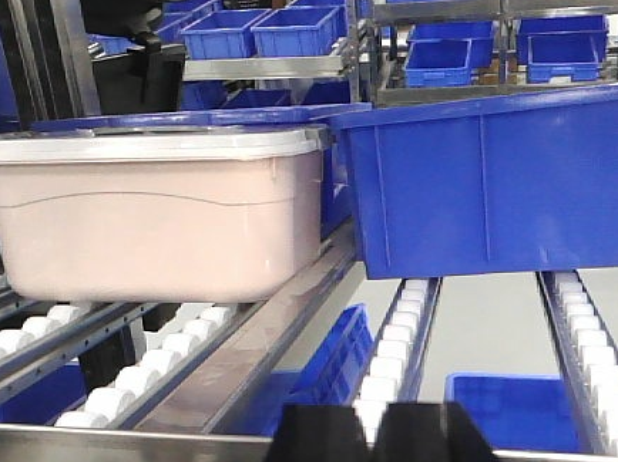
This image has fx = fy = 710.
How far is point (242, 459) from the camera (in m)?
0.342
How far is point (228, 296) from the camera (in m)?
0.630
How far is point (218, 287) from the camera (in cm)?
62.8
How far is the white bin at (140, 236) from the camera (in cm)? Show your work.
Actual size ≈ 15.5 cm
Endpoints: (140, 131), (140, 300)
Size in pixels = 300 - 131 = 169 px
Depth = focal length · actual size / size in pixels = 710 · 15.5 / 169 = 65.1 cm
